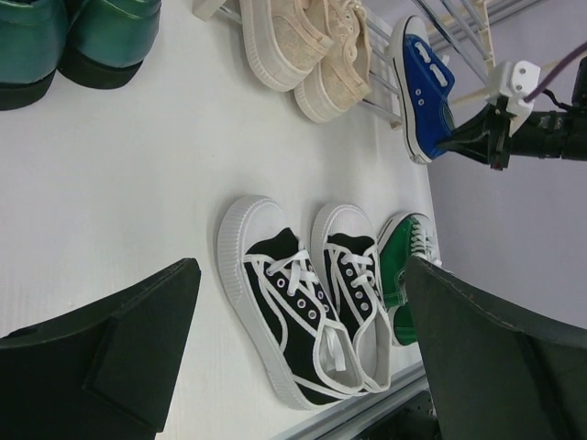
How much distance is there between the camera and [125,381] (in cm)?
8.8

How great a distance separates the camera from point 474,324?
0.087 metres

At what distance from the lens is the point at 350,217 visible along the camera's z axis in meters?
0.475

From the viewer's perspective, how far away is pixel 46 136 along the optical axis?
284mm

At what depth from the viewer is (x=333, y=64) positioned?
447mm

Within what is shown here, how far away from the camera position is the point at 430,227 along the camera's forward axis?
2.162 ft

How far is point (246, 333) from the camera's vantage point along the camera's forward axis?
38.7 cm

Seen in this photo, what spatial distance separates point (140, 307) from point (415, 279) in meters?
0.095

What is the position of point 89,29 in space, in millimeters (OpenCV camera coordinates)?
(-155, -141, 262)

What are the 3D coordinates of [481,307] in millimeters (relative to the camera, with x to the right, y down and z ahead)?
(46, 22, 89)

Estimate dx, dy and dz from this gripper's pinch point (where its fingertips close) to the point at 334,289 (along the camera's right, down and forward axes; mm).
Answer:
(43, 64, 285)

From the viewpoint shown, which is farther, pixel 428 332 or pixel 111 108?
pixel 111 108

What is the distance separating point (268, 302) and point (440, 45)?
2.424 feet

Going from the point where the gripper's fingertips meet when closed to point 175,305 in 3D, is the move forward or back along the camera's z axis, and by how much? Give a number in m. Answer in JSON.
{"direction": "back", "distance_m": 0.027}

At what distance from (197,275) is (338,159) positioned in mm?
443

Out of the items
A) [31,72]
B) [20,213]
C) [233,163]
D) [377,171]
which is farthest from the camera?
[377,171]

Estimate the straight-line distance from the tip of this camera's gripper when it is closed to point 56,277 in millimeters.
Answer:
225

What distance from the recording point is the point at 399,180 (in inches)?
27.51

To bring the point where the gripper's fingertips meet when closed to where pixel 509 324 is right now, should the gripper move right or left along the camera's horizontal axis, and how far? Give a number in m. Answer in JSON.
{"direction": "right", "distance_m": 0.045}

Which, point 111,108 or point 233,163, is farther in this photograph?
point 233,163

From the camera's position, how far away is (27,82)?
0.246 metres

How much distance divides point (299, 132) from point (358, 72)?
112 millimetres

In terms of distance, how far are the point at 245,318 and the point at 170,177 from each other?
163 millimetres

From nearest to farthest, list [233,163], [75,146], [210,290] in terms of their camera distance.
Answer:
1. [75,146]
2. [210,290]
3. [233,163]

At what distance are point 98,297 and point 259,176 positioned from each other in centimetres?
22.1

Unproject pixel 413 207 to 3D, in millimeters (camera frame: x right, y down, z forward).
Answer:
(231, -26, 719)

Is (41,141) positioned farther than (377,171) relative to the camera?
No
